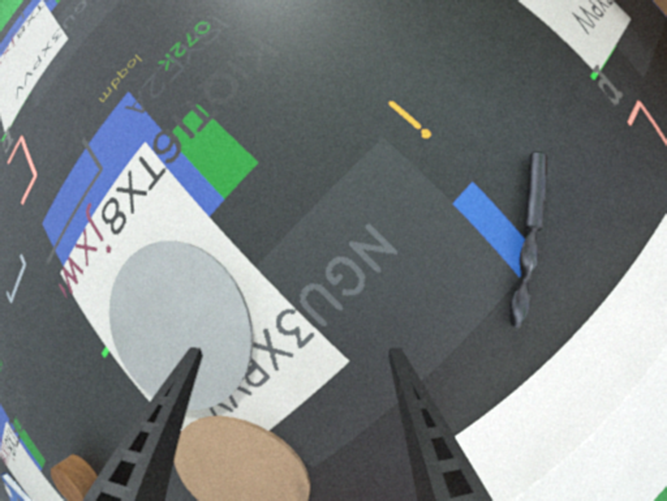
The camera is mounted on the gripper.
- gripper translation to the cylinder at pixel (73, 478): left by 20 centimetres, then down by 15 centimetres, then back by 2 centimetres
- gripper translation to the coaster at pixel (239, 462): left by 4 centimetres, then down by 10 centimetres, then forward by 1 centimetre
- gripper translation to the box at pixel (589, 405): right by 13 centimetres, then down by 2 centimetres, then back by 3 centimetres
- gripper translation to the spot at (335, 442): right by 2 centimetres, then down by 8 centimetres, then forward by 1 centimetre
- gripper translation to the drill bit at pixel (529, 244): right by 12 centimetres, then up by 2 centimetres, then forward by 4 centimetres
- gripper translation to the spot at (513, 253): right by 11 centimetres, then up by 1 centimetre, then forward by 5 centimetres
